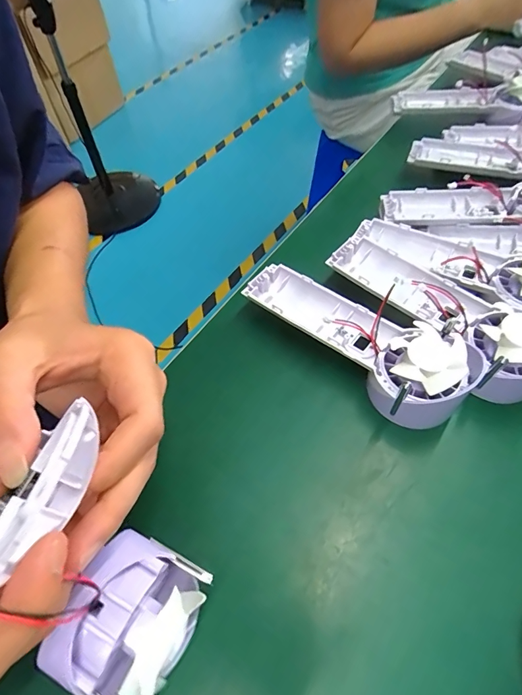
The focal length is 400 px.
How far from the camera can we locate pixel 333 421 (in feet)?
0.929

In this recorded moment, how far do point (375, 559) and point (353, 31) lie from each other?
2.346 ft

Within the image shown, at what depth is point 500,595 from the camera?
0.230 metres

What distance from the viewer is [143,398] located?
182mm

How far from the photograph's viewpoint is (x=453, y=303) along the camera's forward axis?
0.969ft

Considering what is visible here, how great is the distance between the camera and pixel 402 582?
8.86 inches

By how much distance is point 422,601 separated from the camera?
22.1 centimetres

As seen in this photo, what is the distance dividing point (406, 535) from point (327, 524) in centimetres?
4.7

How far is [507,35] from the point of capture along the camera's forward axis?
1.973ft

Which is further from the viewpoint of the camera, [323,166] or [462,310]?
[323,166]

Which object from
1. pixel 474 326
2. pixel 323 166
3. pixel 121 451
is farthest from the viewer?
pixel 323 166

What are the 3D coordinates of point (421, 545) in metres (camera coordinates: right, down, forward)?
(0.094, 0.117, 0.236)

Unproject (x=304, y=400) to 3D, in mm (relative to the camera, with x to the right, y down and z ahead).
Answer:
(32, 39, 294)

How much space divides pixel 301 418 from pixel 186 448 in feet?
0.268

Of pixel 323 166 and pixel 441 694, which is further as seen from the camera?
pixel 323 166

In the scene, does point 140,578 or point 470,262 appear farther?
point 470,262

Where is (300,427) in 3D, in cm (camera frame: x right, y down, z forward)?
(2.7, 5.6, 28.0)

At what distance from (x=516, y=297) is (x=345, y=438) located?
165 mm

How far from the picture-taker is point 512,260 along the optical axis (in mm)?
318

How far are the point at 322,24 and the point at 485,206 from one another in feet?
1.661

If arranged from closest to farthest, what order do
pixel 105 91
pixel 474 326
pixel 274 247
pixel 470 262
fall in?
pixel 474 326, pixel 470 262, pixel 274 247, pixel 105 91

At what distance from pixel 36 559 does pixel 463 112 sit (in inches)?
22.11

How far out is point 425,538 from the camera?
9.40 inches
